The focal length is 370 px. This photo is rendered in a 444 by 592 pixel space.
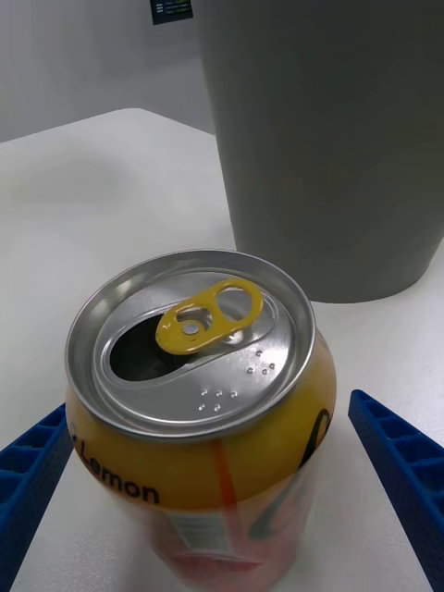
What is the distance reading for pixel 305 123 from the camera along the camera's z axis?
0.177 meters

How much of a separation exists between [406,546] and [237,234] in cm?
21.0

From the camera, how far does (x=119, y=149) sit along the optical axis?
0.551 meters

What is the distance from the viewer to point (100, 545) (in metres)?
0.158

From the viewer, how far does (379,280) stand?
24.7cm

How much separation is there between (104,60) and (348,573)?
1.303m

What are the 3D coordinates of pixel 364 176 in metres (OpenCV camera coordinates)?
(0.077, -0.064, 0.189)

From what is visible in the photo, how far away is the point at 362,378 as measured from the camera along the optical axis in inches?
8.34

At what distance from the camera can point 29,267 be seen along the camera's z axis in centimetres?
32.9

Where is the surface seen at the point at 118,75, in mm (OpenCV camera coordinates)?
(-308, -694, 1116)

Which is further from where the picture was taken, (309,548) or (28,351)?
(28,351)

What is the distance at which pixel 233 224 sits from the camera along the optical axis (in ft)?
0.911

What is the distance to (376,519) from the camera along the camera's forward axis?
15.8 cm

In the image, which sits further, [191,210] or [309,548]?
[191,210]

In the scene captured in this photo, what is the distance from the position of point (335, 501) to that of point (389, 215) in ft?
0.504

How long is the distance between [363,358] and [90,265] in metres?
0.239

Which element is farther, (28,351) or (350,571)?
(28,351)
